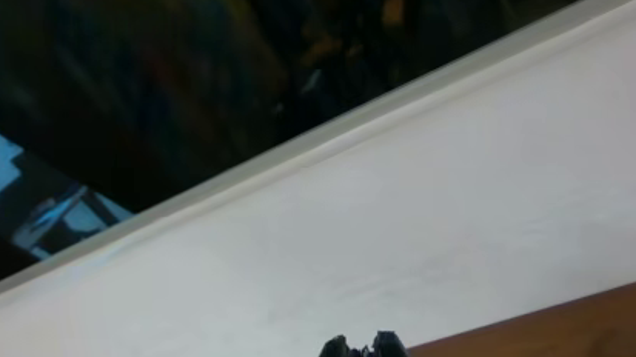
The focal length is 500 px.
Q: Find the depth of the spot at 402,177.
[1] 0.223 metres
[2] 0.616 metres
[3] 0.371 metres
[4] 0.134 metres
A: [2] 0.616 metres
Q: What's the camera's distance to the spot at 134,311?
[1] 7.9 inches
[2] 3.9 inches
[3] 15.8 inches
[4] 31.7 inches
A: [4] 31.7 inches
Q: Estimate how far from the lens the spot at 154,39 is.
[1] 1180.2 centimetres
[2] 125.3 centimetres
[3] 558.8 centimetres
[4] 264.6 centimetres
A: [2] 125.3 centimetres
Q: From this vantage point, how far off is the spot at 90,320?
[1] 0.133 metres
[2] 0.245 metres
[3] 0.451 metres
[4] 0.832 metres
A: [4] 0.832 metres
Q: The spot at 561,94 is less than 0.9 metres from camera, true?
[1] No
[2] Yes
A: [2] Yes
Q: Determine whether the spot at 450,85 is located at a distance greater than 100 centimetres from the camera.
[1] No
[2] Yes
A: [1] No
